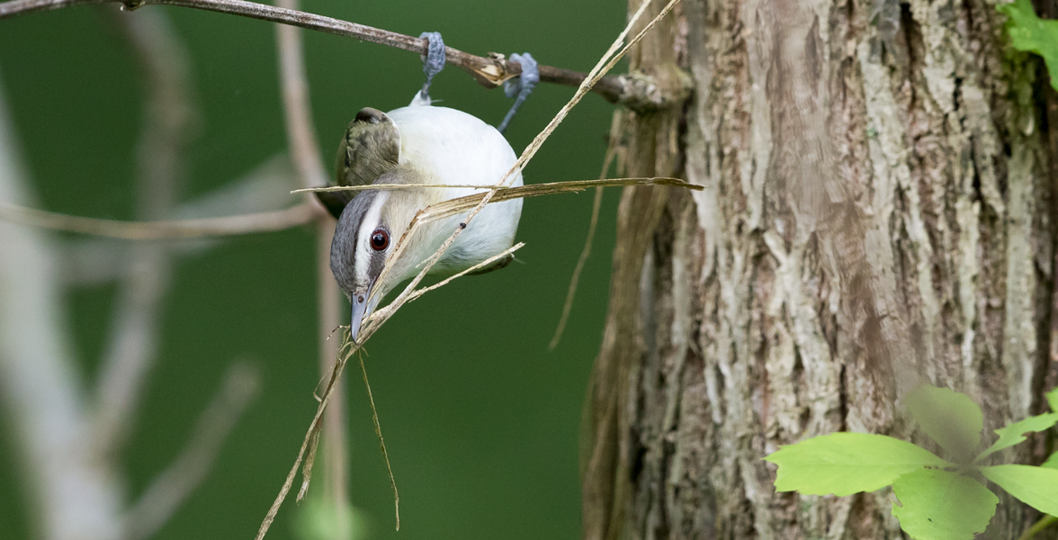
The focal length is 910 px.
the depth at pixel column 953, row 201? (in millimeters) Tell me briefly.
Around 199 mm.

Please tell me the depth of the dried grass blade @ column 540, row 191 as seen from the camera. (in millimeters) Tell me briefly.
Roughly 177 mm.

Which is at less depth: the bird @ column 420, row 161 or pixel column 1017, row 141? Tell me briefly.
Going with pixel column 1017, row 141.

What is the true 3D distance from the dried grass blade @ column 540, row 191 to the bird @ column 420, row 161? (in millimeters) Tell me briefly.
I'd say 79 mm.

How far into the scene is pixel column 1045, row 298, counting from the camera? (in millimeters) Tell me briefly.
202 mm from the camera.

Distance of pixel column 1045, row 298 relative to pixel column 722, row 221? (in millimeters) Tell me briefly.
~72 mm

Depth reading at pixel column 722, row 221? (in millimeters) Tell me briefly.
Around 217 mm.

